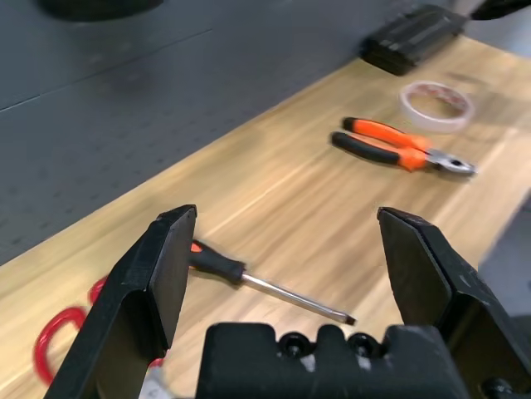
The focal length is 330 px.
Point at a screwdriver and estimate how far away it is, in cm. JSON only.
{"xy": [207, 261], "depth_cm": 27.0}
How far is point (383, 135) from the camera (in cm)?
38.0
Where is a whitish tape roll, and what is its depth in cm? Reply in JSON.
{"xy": [423, 87], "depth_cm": 45.5}
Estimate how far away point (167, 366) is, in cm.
23.4
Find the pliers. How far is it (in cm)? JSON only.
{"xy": [411, 153], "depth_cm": 35.1}
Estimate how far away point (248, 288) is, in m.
0.273
